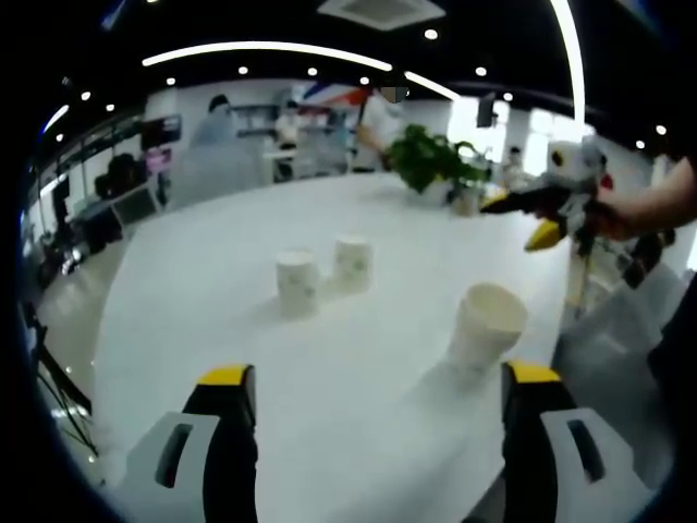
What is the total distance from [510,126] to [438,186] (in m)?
4.888

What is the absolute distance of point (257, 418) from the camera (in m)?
0.181

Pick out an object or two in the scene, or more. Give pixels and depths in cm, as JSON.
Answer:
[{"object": "potted plant", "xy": [430, 157], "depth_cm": 67.8}, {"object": "white table", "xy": [218, 327], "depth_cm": 27.7}]

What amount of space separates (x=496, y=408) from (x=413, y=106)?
674.6 cm

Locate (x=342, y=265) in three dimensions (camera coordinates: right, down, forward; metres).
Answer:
(-0.046, -0.004, 0.354)

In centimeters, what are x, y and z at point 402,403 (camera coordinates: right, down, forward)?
(3.2, 14.7, 21.9)

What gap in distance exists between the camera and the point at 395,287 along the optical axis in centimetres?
40.0

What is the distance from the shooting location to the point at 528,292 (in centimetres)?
41.1

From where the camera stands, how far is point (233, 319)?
295 mm

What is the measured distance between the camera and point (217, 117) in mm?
1459

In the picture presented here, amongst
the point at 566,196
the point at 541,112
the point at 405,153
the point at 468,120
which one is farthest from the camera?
the point at 468,120

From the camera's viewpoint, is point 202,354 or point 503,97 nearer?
point 202,354

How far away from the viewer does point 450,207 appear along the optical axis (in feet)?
2.811

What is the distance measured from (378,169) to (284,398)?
5.037ft

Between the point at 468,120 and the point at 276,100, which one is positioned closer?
the point at 276,100

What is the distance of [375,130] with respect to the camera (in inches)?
53.75

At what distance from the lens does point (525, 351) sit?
0.279 metres

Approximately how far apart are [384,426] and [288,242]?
44.0 cm
